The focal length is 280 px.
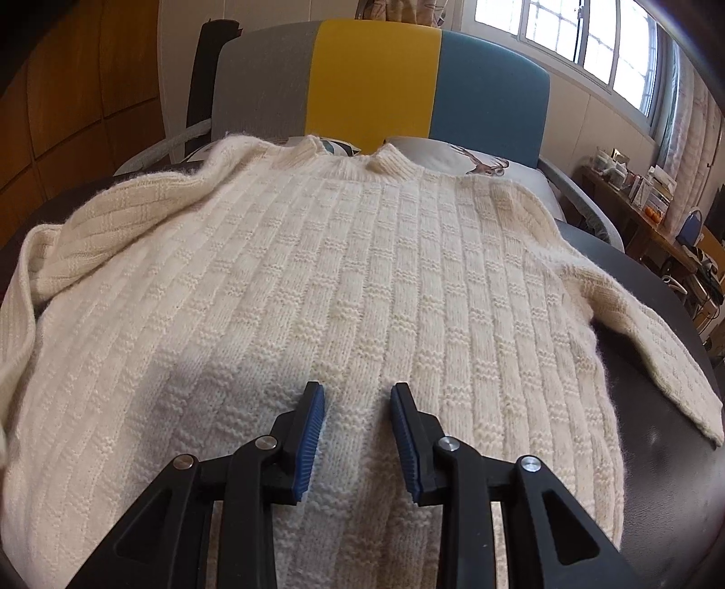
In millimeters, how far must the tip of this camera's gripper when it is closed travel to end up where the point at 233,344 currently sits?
66

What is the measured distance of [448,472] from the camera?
0.07 m

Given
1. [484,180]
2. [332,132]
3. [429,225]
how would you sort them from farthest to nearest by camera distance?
[332,132] > [484,180] > [429,225]

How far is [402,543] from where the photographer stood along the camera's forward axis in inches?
3.13

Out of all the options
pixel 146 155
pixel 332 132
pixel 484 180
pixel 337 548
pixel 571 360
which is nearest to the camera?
pixel 337 548

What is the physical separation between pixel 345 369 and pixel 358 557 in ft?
0.28

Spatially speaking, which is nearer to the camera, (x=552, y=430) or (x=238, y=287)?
(x=552, y=430)

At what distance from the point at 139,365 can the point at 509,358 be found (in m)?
0.20

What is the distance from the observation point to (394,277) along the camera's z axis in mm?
171

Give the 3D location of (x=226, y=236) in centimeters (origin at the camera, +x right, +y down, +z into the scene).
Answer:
(-9.5, -5.9, 18.5)

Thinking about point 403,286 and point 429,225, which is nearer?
point 403,286

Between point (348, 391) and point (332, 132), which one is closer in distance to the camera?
point (348, 391)

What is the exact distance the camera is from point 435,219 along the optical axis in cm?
22.3

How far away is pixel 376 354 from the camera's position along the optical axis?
13.5 cm

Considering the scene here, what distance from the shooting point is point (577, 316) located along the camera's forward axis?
0.549 feet

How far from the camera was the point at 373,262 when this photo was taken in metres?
0.18

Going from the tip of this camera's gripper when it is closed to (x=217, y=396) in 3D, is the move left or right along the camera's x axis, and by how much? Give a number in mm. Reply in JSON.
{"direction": "left", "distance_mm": 63}

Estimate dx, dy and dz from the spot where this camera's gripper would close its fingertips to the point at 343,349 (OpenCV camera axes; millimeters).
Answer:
(-7, -21, 6)

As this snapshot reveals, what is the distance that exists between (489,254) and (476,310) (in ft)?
0.23

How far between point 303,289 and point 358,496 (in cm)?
11.1

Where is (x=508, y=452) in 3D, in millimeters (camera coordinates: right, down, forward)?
(71, 63, 105)

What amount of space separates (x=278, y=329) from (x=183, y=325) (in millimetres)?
55

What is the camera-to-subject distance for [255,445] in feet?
0.25

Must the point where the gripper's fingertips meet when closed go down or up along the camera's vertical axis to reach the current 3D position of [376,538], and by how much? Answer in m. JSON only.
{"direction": "down", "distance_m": 0.047}

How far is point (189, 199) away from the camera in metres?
0.19

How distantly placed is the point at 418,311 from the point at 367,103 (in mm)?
792

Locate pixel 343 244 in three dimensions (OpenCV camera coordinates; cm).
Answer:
(-0.8, -4.9, 18.8)
